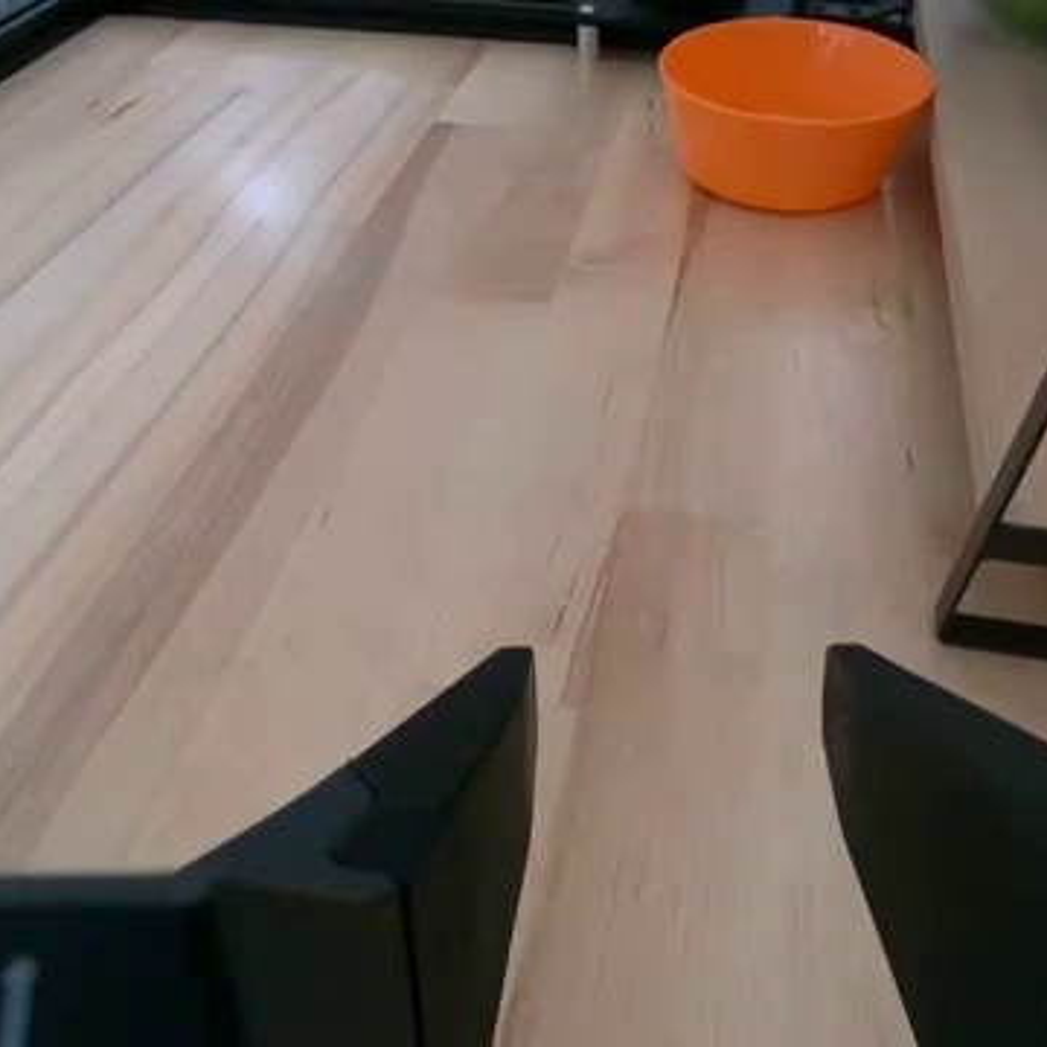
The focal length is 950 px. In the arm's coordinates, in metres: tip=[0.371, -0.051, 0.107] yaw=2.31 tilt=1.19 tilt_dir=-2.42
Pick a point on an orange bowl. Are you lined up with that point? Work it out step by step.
Orange bowl: at (798, 91)
Spot straight below the gripper: below the picture
Error right in the picture ≈ 0.085 m
Error up in the picture ≈ 0.411 m
Picture right, in the arm's axes = (cos(yaw), sin(yaw)) = (cos(2.31), sin(2.31)) = (-0.674, 0.739)
Picture up, in the arm's axes = (-sin(yaw), cos(yaw)) = (-0.739, -0.674)
Move = error right · picture right + error up · picture up = 0.085 · (-0.674, 0.739) + 0.411 · (-0.739, -0.674) = (-0.361, -0.214) m
New position = tip + move = (0.371, -0.051) + (-0.361, -0.214) = (0.010, -0.265) m
Length of the move = √((-0.361)² + (-0.214)²) = 0.420 m
Lined up (within 0.02 m)? 0.420 ≥ 0.02, so no
